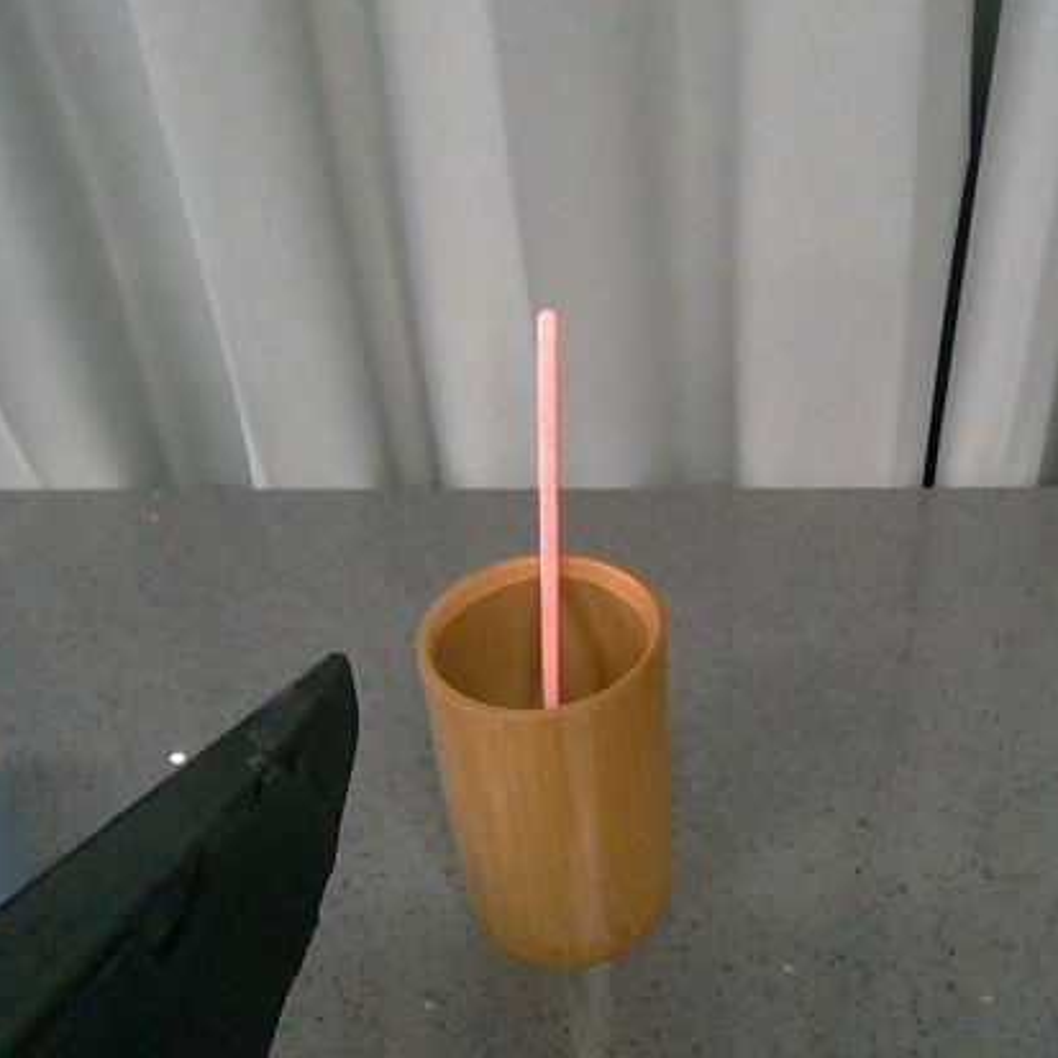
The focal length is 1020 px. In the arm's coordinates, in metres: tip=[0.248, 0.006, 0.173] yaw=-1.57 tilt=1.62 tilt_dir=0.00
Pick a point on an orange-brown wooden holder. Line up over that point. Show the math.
Orange-brown wooden holder: at (559, 795)
Where the gripper would land: below the image
Offset right in the image ≈ -0.049 m
Offset up in the image ≈ 0.155 m
Image right, in the arm's axes = (cos(yaw), sin(yaw)) = (cos(-1.57), sin(-1.57)) = (0.001, -1.000)
Image up, in the arm's axes = (-sin(yaw), cos(yaw)) = (1.000, 0.001)
Move = offset right × image right + offset up × image up = -0.049 × (0.001, -1.000) + 0.155 × (1.000, 0.001) = (0.155, 0.049) m
Target = tip + move = (0.248, 0.006) + (0.155, 0.049) = (0.403, 0.055) m
Length of the move = √(0.155² + 0.049²) = 0.163 m
Lined up to begin with (within 0.02 m)? 0.163 ≥ 0.02, so no
